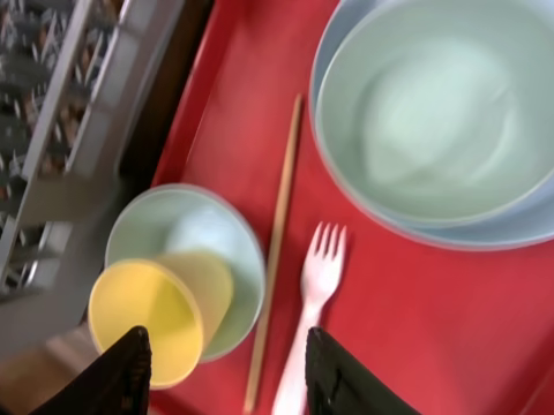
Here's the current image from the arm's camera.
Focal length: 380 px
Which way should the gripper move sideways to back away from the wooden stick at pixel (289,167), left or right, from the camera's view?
Left
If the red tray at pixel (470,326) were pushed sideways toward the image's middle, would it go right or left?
Left
